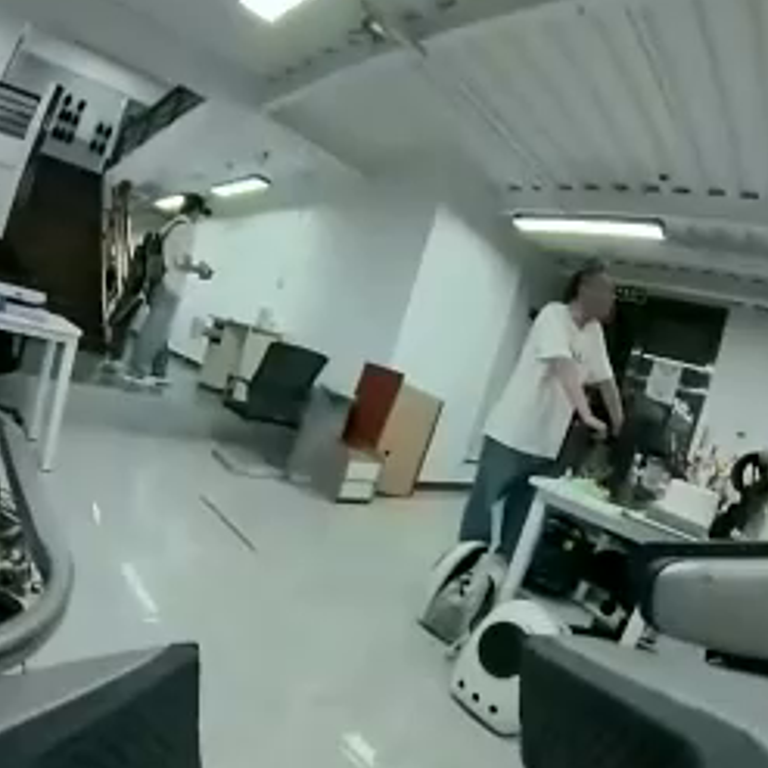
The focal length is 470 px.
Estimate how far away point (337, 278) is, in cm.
431.3
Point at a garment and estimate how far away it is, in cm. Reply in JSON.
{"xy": [533, 411], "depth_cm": 223.5}
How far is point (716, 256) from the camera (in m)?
3.353
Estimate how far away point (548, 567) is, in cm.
261.4
